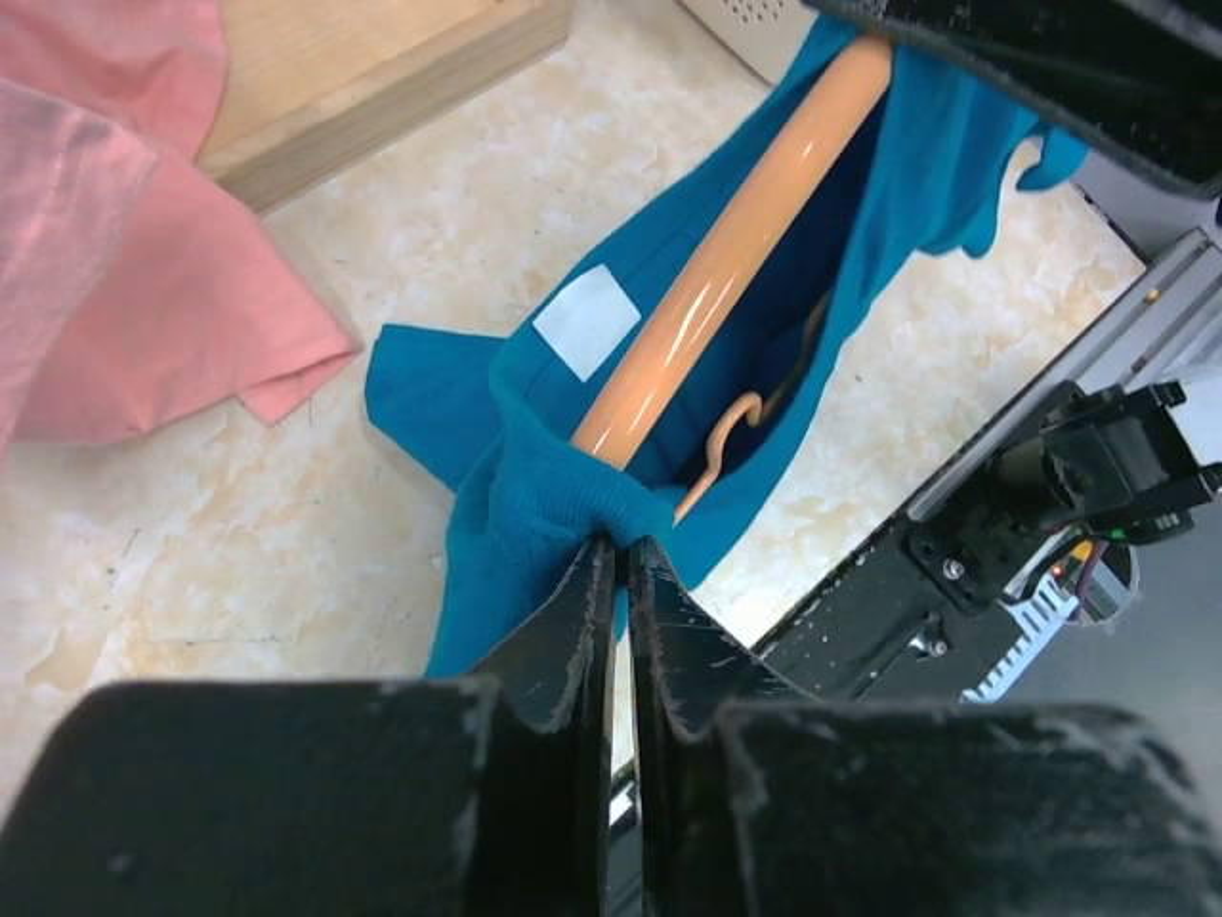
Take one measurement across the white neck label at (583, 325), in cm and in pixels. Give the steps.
True size ≈ 2.2 cm
Endpoints: (554, 352), (622, 290)
Apparent size = √((622 - 554)² + (352 - 290)²) = 92 px
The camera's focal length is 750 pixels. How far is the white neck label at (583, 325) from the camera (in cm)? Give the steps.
Depth = focal length × true size / apparent size = 750 × 2.2 / 92 = 17.9 cm
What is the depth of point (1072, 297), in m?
0.592
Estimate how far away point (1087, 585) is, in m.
0.525
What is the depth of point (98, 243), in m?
0.240
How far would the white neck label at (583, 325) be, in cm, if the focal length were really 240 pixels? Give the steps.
Depth = focal length × true size / apparent size = 240 × 2.2 / 92 = 5.7 cm
